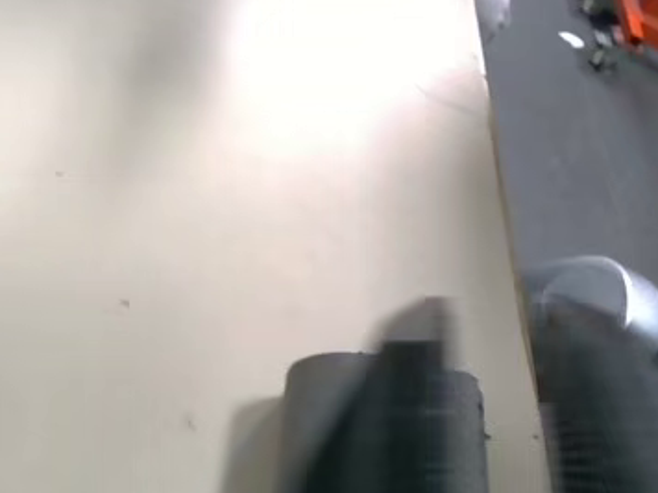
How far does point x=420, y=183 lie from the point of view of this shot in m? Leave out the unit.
0.299
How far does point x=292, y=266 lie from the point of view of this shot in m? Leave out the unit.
0.251
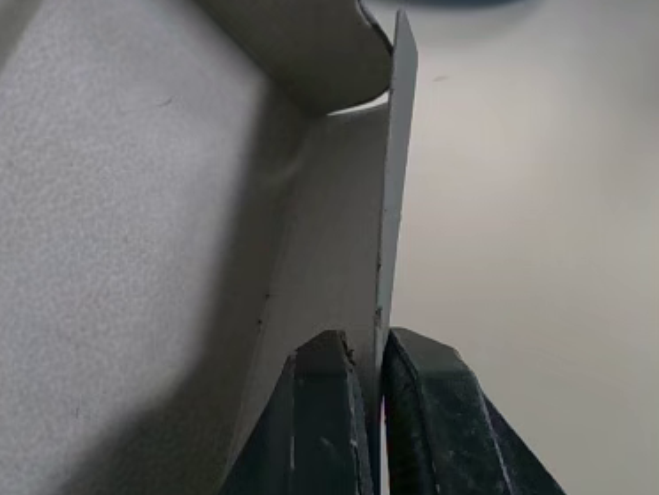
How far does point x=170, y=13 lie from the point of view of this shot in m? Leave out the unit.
0.132
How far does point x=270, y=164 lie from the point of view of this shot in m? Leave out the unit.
0.136
